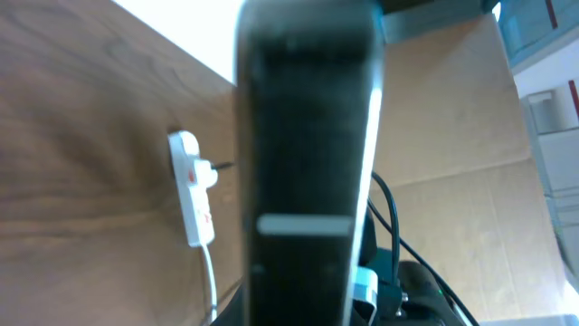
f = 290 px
### Looking at this photo, what's the depth of the spot at pixel (x=156, y=286)?
424mm.

### Between the spot at pixel (x=352, y=135) and the spot at pixel (x=384, y=166), which is nearer the lens?
The spot at pixel (x=352, y=135).

### Could you estimate how far the spot at pixel (x=506, y=177) is from the camera?
794mm.

### What depth does the camera see the spot at pixel (x=327, y=174) at?
49mm.

### Please report the distance between the lens and the spot at pixel (x=152, y=143).
483mm.

### Find the depth of the spot at pixel (x=142, y=88).
488mm.

